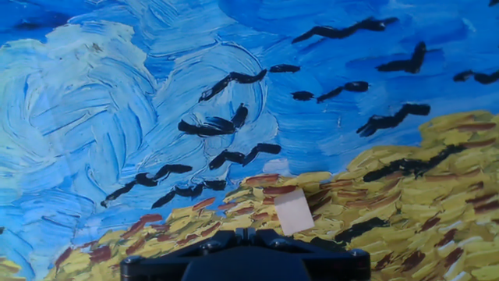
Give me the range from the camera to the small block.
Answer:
0.323 m
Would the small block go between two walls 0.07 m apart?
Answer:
Yes
